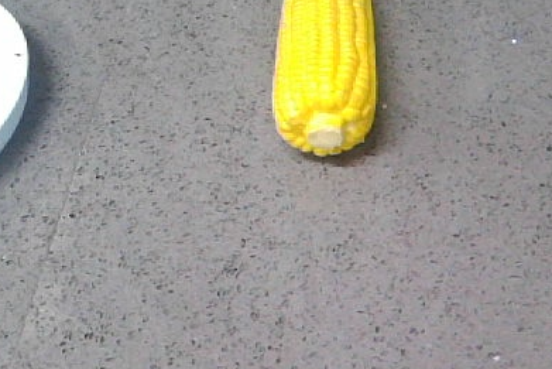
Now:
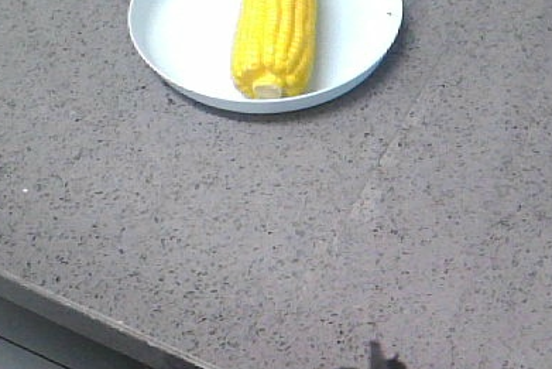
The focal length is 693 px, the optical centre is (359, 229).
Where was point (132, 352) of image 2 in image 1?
out of view
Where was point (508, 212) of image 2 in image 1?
[231, 253]
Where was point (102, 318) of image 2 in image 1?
out of view
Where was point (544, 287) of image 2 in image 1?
[297, 333]
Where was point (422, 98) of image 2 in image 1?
[90, 145]
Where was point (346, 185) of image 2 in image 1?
[10, 296]
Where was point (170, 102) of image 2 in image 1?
out of view
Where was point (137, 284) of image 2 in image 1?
out of view
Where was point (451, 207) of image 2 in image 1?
[157, 273]
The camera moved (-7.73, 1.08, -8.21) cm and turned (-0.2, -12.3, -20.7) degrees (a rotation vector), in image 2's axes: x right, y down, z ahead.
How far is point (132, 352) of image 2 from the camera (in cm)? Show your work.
In image 1: out of view, so can't triangulate
Estimated depth ~ 37.7 cm
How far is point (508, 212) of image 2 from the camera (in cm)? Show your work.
In image 1: (231, 253)
Lens distortion: small
Without the rotation = (231, 253) rotated by (0.2, 12.3, 20.7) degrees = (378, 231)
Parallax in x = 378 - 508 = -130 px
Pixels from centre = 378 - 359 = 19 px
Depth = (focal length * move right - pixels from centre * move ahead) / parallax = (693 * (-7.73) - 19 * (-8.21)) / (-130) = (-5356.89 - (-155.99)) / (-130) = -5200.9 / (-130) = 40.0 cm
